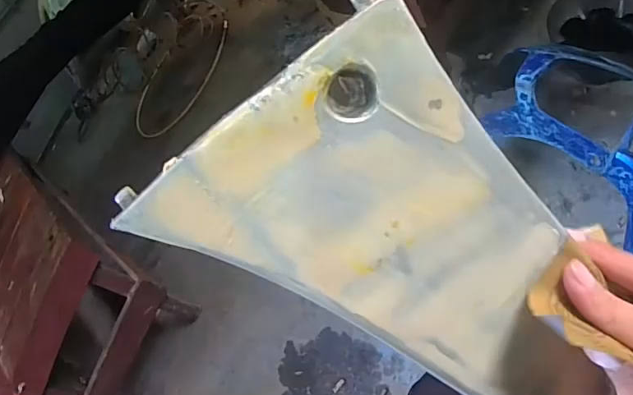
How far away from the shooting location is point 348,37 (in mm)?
145

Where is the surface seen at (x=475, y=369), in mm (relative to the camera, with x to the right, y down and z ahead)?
(56, 64, 173)

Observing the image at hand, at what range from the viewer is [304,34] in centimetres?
147.3

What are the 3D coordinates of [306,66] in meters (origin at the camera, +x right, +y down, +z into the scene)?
(-0.004, -0.038, 0.146)

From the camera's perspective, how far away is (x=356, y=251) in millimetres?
158

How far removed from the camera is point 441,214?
0.161 meters

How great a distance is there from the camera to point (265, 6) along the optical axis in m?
1.638

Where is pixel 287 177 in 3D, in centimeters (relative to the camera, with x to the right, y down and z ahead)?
(-0.9, -0.6, 15.1)

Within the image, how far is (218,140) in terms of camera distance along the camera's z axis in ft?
0.480

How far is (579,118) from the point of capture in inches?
35.73

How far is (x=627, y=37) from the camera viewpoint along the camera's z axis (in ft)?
2.879

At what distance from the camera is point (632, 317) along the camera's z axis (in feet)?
0.535
